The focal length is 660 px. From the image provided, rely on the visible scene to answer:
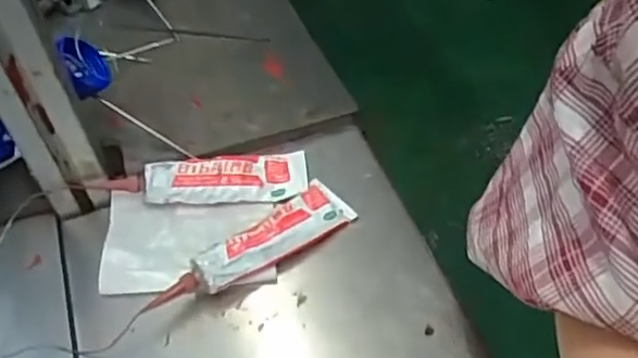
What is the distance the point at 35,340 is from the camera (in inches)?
15.43

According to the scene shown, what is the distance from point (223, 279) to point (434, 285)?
0.419ft

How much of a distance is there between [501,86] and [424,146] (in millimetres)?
231

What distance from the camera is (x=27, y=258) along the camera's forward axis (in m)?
0.431

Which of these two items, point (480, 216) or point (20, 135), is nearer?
point (480, 216)

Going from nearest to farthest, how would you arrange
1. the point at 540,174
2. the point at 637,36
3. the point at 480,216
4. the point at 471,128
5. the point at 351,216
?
the point at 637,36
the point at 540,174
the point at 480,216
the point at 351,216
the point at 471,128

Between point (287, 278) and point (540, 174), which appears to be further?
point (287, 278)

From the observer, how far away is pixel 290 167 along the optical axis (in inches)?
17.75

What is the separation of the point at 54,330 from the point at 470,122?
1186 mm

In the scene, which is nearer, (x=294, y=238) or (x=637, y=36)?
(x=637, y=36)

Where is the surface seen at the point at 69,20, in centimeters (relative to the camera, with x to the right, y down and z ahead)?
(-22.4, -14.3, 58.9)

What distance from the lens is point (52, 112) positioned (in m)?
0.387

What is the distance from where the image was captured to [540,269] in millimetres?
266

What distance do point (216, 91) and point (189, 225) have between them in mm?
119

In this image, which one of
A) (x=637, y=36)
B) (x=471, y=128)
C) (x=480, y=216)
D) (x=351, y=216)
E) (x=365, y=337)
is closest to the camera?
(x=637, y=36)

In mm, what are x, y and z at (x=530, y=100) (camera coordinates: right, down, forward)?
(478, -178, 1487)

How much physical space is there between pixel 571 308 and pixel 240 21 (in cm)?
40.7

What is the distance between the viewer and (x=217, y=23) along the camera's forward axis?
57.3 cm

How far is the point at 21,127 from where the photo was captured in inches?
15.18

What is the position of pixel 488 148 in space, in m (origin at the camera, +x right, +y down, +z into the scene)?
(0.374, -0.068, 1.455)

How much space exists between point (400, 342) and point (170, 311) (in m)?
0.137

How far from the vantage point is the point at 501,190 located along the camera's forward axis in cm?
33.6

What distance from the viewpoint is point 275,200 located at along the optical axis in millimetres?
445
